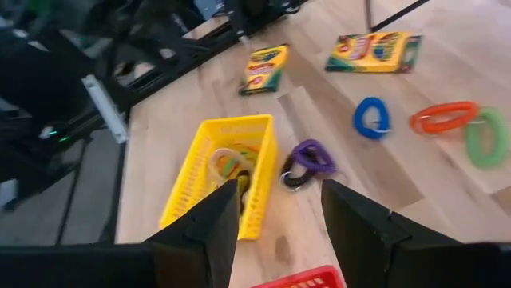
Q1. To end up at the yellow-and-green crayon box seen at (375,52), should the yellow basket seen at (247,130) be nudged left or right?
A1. right

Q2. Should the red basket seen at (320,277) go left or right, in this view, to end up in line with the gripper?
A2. left

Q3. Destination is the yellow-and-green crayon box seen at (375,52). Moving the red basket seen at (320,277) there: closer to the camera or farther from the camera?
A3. farther

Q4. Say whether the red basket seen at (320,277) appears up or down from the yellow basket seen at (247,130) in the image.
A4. down

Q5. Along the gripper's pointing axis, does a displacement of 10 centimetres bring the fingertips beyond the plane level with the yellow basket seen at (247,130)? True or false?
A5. false

